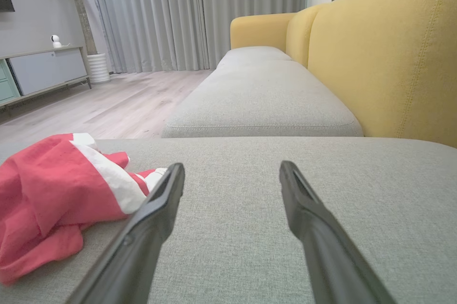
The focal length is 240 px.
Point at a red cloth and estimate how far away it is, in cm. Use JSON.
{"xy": [61, 188], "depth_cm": 20.6}
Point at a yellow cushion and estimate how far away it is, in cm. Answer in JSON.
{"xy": [297, 47], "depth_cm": 173.2}
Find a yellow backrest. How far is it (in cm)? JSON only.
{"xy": [423, 41], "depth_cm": 46.3}
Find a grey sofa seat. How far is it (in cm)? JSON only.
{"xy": [433, 213], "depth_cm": 24.4}
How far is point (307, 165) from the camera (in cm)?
33.5
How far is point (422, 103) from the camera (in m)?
0.501
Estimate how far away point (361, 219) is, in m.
0.240
